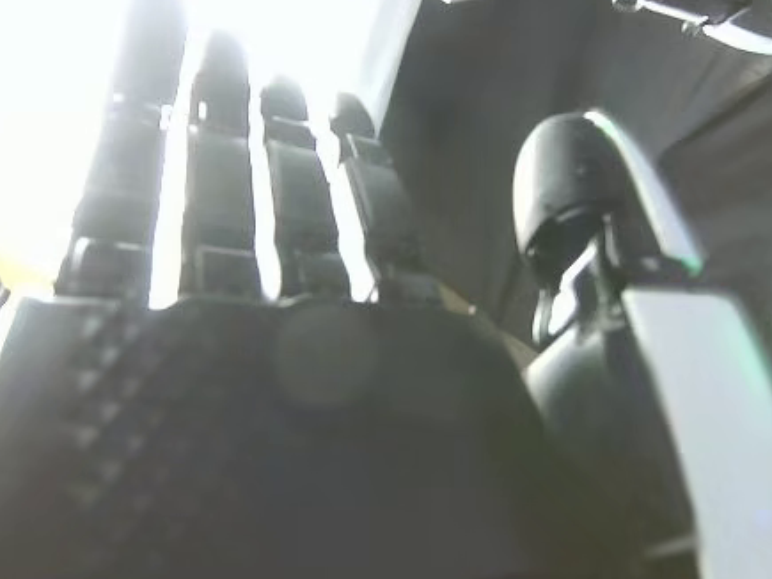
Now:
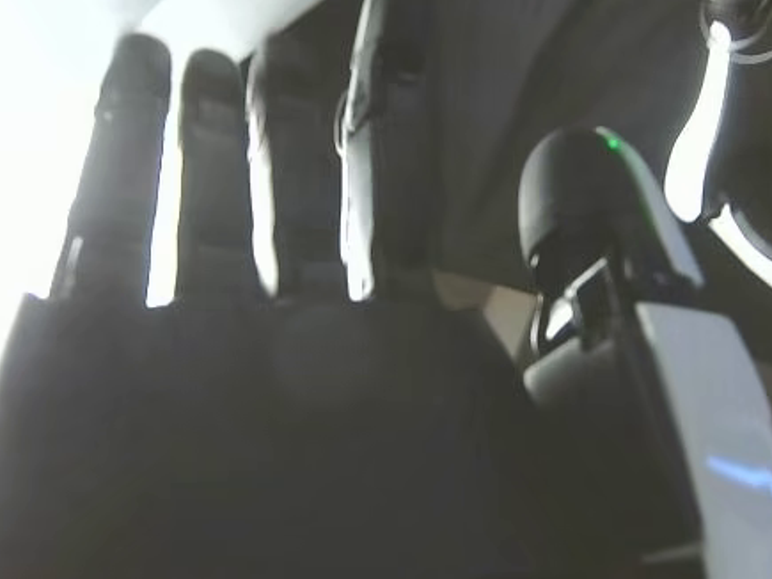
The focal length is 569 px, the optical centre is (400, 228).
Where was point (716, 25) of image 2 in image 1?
out of view
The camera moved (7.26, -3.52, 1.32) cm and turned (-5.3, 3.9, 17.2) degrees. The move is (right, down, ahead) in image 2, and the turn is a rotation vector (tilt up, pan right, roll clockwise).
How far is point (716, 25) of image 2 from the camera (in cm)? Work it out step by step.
In image 1: out of view, so can't triangulate
Depth by eye ~ 46.0 cm
